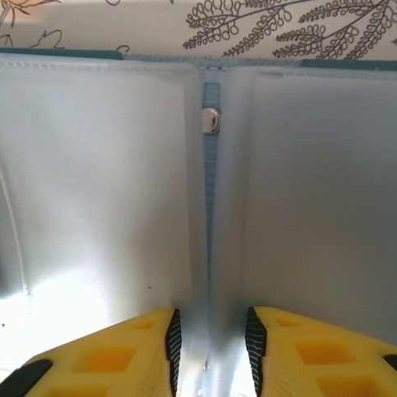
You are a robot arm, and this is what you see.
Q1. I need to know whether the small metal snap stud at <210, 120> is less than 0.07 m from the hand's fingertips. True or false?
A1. true

